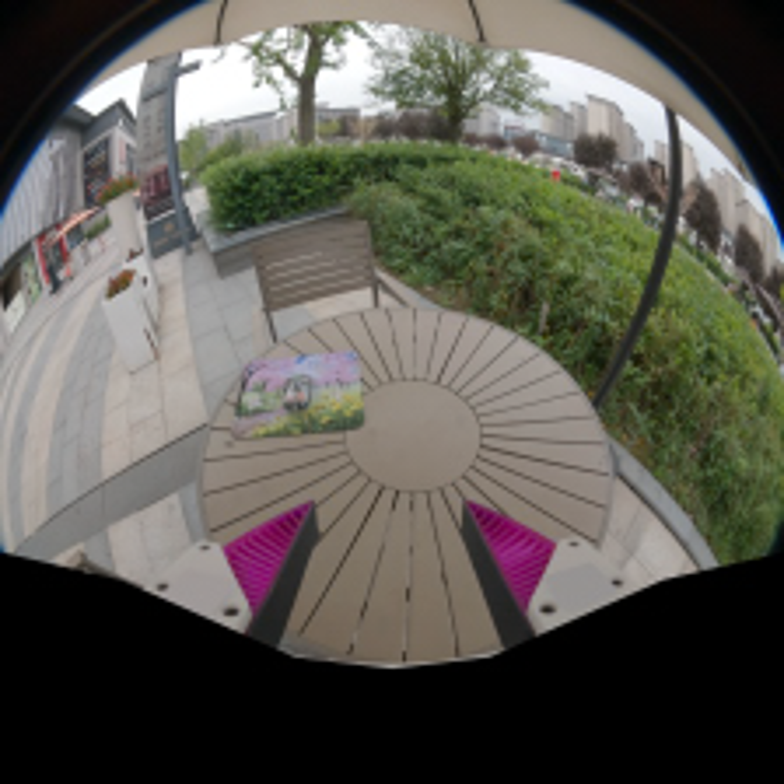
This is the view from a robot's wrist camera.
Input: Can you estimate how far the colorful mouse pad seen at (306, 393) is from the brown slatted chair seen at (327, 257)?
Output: Best guess: 801 millimeters.
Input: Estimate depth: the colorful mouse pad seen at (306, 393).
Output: That's 601 millimeters.
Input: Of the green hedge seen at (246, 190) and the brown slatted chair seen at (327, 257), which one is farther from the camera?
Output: The green hedge is the more distant one.
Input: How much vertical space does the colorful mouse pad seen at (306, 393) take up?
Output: I'd say 25 millimeters.
